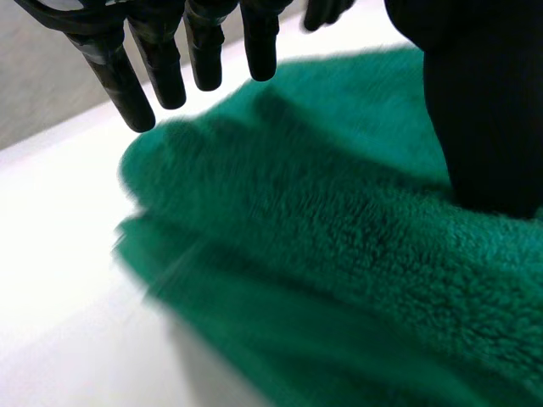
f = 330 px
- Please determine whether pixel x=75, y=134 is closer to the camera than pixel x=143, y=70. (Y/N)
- Y
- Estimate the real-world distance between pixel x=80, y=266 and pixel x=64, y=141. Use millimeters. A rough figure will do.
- 261 mm
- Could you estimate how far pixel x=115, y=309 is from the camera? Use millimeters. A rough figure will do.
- 255 mm
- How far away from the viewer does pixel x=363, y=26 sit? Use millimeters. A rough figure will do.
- 454 mm
